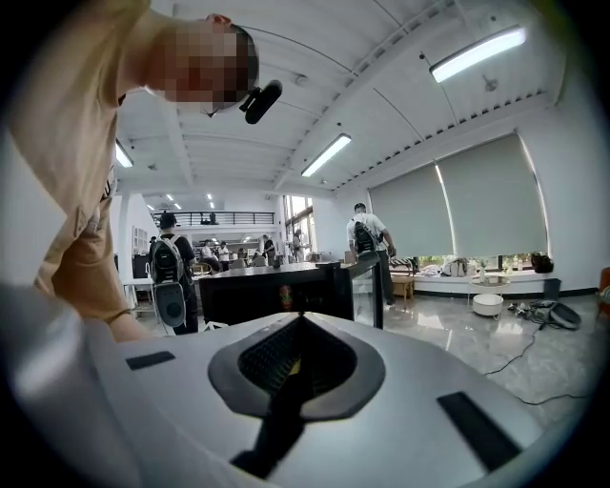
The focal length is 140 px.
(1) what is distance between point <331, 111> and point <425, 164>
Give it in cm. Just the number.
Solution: 226.2
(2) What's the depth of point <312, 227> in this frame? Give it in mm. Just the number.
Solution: 5307
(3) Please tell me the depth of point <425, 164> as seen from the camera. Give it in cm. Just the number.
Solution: 221.1
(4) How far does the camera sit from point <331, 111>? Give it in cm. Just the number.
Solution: 146.7
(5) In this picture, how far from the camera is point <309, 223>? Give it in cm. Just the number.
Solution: 527.1
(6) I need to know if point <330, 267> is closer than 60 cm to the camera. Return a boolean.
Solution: True
